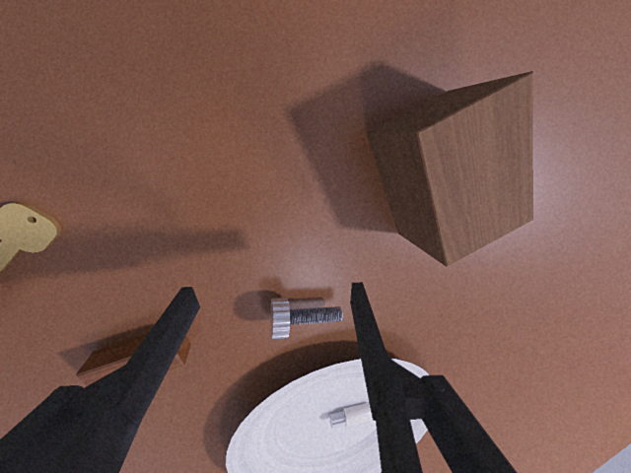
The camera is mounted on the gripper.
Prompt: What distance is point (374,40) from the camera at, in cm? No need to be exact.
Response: 13 cm

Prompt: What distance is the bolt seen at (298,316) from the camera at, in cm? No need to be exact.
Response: 18 cm

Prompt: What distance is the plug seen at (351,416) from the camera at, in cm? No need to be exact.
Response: 25 cm

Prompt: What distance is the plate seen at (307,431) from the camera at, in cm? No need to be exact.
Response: 26 cm

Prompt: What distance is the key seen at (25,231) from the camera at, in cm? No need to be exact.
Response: 13 cm

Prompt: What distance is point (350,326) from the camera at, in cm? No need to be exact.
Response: 22 cm

